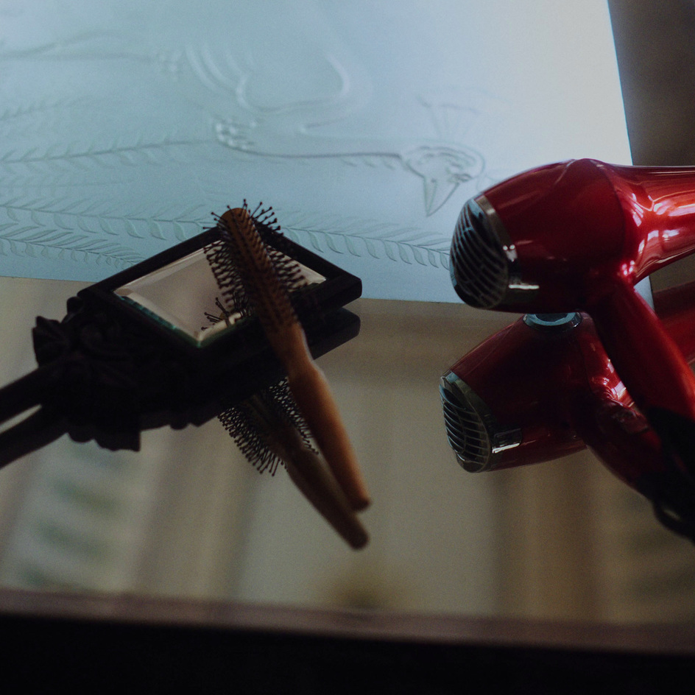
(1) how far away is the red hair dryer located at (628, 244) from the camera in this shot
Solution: 88.8 cm
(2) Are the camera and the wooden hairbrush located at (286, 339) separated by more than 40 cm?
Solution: yes
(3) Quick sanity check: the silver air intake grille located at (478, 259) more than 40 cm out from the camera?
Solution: yes
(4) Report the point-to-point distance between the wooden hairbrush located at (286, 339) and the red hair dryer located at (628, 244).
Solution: 22.6 cm
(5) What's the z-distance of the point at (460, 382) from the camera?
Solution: 90.9 cm
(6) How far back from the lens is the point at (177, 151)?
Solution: 114.2 cm
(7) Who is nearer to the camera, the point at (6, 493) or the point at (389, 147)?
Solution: the point at (6, 493)
